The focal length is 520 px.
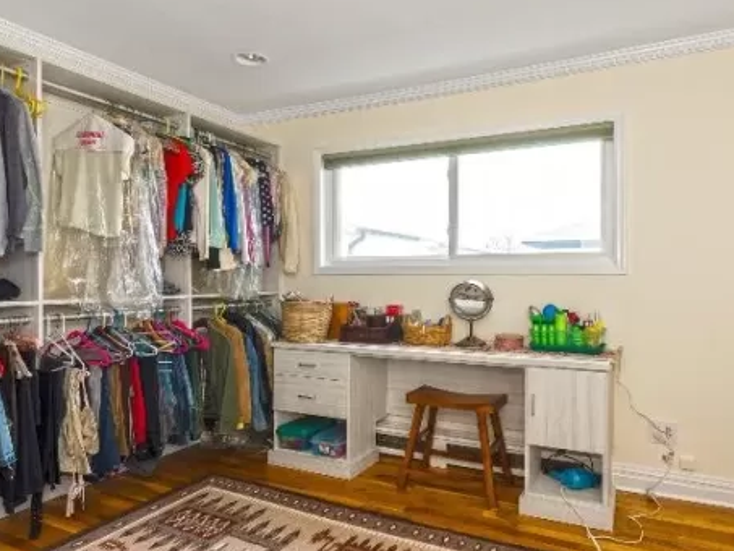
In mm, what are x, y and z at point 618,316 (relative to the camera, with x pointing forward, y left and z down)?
(2706, -1365, 223)

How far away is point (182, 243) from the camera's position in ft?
9.87

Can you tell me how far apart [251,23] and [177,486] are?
7.90 ft

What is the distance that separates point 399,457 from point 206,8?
2679mm

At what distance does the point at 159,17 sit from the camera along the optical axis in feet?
7.91

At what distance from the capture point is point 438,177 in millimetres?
3352

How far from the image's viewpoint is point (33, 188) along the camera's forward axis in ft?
7.92

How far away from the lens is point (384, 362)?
3.33m

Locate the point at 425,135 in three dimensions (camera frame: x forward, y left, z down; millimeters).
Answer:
(3289, -386, -899)

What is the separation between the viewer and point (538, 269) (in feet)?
9.58

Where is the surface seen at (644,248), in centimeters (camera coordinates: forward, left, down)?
(265, -148, -14)

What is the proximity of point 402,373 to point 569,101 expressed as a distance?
192 cm

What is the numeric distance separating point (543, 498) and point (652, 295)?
1.18m

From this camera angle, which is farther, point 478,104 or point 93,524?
point 478,104

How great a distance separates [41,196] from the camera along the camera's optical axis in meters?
2.44

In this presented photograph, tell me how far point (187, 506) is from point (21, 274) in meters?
1.37

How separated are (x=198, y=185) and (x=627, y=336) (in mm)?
2531

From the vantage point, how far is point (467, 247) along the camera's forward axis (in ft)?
10.6

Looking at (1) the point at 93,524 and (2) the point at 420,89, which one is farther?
(2) the point at 420,89

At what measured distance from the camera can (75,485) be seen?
2.47 metres
